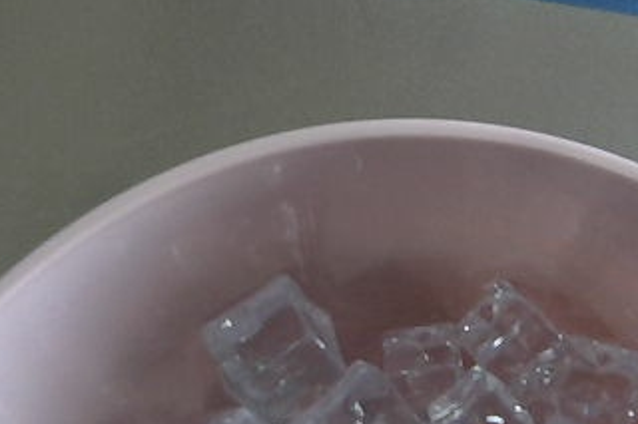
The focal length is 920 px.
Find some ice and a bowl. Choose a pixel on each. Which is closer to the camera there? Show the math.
Ice: pixel (274, 345), depth ≈ 21.2 cm
Bowl: pixel (78, 365), depth ≈ 18.6 cm
Depths: 18.6 < 21.2
Closer: bowl
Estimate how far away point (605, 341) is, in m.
0.213
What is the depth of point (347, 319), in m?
0.219
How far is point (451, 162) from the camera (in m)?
0.170
